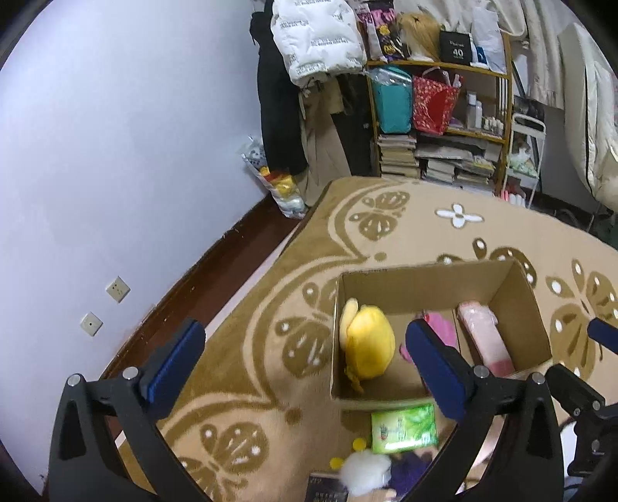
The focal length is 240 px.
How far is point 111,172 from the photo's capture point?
25.07 inches

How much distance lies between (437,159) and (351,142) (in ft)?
1.49

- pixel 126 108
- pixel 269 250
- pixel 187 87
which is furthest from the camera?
pixel 269 250

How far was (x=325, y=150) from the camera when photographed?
1.10m

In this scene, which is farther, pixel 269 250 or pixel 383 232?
pixel 269 250

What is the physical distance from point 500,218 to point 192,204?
1138mm

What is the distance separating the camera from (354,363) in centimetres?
22.4

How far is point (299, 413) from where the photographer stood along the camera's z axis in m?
0.26

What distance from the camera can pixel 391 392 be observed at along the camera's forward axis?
0.25 m

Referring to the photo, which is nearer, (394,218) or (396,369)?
(396,369)

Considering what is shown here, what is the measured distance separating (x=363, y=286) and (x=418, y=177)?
1.05m

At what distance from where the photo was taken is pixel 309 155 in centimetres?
110.8

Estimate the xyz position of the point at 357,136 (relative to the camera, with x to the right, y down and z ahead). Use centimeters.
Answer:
(27.0, -60.4, 112.2)

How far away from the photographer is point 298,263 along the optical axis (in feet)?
1.52

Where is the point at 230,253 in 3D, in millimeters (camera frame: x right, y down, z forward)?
(-404, 8, 1232)

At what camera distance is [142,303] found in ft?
2.87

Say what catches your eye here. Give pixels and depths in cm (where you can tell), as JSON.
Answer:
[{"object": "white fluffy ball", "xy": [365, 473]}, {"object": "pink plush bear", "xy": [440, 328]}, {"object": "pink rolled soft pack", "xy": [487, 340], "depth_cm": 22.7}, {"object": "yellow plush", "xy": [369, 348], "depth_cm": 23.2}, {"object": "green tissue pack", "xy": [404, 427], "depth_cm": 19.4}, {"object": "open cardboard box", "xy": [425, 274], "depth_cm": 25.4}]

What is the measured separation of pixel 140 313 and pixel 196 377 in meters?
0.80
